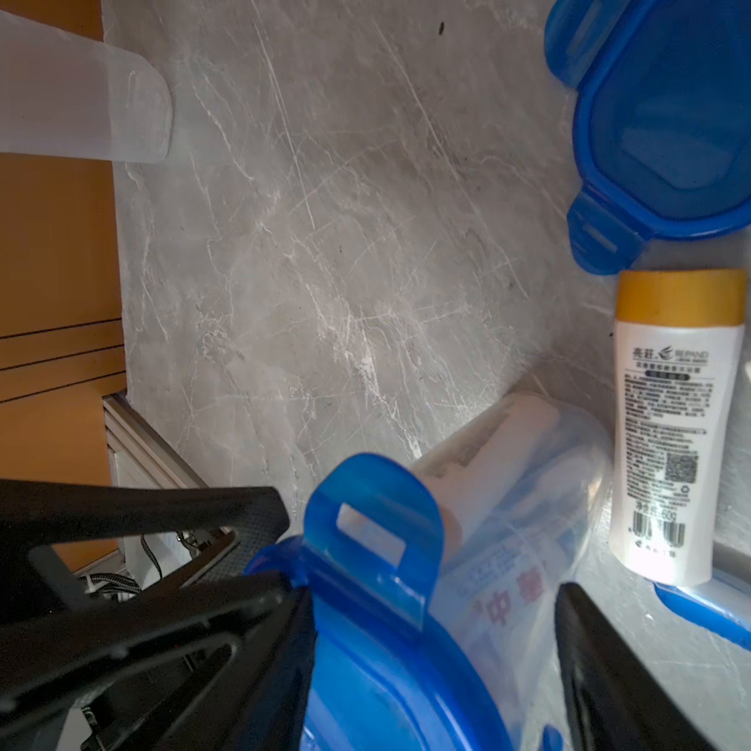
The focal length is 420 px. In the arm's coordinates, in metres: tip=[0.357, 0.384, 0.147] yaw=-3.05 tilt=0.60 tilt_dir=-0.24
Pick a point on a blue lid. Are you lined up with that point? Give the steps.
Blue lid: pixel (726, 134)
Going straight down, the gripper lands at: (438, 606)
Gap right in the picture ≈ 0.037 m
Gap up in the picture ≈ 0.107 m
Picture right, in the arm's axes = (cos(yaw), sin(yaw)) = (cos(-3.05), sin(-3.05)) = (-0.996, -0.091)
Picture up, in the arm's axes = (-sin(yaw), cos(yaw)) = (0.091, -0.996)
Move = gap right · picture right + gap up · picture up = 0.037 · (-0.996, -0.091) + 0.107 · (0.091, -0.996) = (-0.027, -0.110) m
New position = tip + move = (0.357, 0.384) + (-0.027, -0.110) = (0.330, 0.274) m
Distance to move = √((-0.027)² + (-0.110)²) = 0.113 m
Lined up (within 0.02 m)? 0.113 ≥ 0.02, so no
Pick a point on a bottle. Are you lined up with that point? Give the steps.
Bottle: pixel (681, 311)
Going straight down, the gripper lands at: (438, 606)
Gap right in the picture ≈ 0.032 m
Gap up in the picture ≈ 0.051 m
Picture right, in the arm's axes = (cos(yaw), sin(yaw)) = (cos(-3.05), sin(-3.05)) = (-0.996, -0.091)
Picture up, in the arm's axes = (-sin(yaw), cos(yaw)) = (0.091, -0.996)
Move = gap right · picture right + gap up · picture up = 0.032 · (-0.996, -0.091) + 0.051 · (0.091, -0.996) = (-0.027, -0.054) m
New position = tip + move = (0.357, 0.384) + (-0.027, -0.054) = (0.330, 0.330) m
Distance to move = √((-0.027)² + (-0.054)²) = 0.060 m
Lined up (within 0.02 m)? 0.060 ≥ 0.02, so no
